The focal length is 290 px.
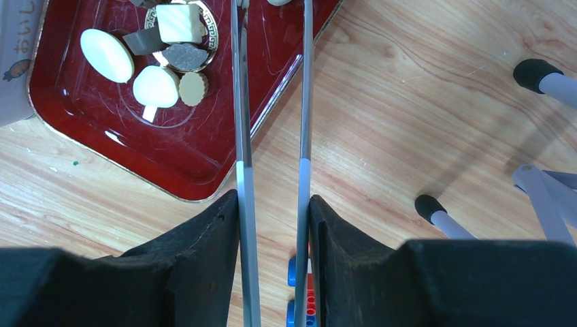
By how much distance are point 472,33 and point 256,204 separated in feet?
0.725

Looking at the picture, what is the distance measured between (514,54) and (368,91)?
0.106m

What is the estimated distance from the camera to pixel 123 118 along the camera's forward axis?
24.7cm

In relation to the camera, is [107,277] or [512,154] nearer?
[107,277]

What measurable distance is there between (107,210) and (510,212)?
1.277ft

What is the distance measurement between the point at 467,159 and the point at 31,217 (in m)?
0.430

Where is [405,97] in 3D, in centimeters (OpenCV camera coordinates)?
(9.4, -5.1, 22.8)

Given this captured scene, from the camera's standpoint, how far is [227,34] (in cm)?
21.4

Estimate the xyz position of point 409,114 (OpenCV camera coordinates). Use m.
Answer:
(0.100, -0.038, 0.234)

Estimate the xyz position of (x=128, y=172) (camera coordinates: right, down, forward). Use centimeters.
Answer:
(-14.8, 1.0, 27.4)

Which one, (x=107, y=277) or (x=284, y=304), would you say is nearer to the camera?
(x=107, y=277)

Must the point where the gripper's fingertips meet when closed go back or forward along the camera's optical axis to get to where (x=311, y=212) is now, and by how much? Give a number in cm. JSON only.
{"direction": "back", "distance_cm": 3.4}

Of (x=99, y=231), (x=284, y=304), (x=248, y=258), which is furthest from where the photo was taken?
(x=284, y=304)

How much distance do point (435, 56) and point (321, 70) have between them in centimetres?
8.4

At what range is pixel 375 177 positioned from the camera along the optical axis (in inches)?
10.21

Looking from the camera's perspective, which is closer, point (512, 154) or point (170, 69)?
point (170, 69)

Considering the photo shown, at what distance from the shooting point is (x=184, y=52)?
8.19 inches

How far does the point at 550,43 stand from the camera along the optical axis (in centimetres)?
20.6

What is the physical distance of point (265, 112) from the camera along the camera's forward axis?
0.229 meters

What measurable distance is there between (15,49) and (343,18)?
22.9cm

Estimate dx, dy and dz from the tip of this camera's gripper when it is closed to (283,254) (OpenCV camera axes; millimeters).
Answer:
(4, 78, 155)

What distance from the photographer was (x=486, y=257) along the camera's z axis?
32mm

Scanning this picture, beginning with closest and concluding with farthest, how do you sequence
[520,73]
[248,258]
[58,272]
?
[58,272] → [248,258] → [520,73]

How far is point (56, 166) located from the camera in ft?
0.903

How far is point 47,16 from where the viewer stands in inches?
7.96

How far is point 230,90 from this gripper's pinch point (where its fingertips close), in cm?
11.7

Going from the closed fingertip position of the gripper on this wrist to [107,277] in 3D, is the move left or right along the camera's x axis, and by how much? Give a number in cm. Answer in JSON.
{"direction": "left", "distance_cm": 2.1}
